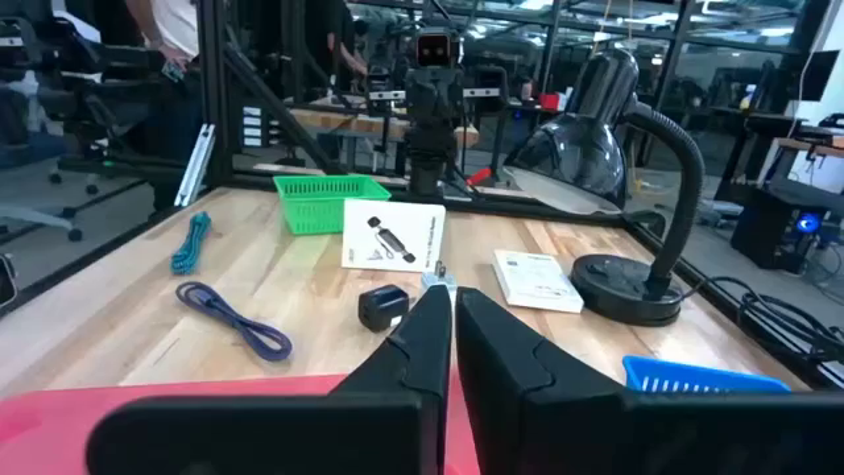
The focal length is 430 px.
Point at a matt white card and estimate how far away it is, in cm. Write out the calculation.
Position in the image: (391, 230)
Edges: (342, 233), (441, 239)
Size in the image = √((441 − 342)² + (239 − 233)²) = 99 px
Actual size ≈ 11.6 cm
Depth = focal length × actual size / size in the image = 430 × 11.6 / 99 = 50.4 cm
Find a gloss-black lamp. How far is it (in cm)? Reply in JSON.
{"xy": [567, 166], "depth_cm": 41.0}
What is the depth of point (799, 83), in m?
3.22
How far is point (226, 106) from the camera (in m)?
0.70
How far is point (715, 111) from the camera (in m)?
3.87
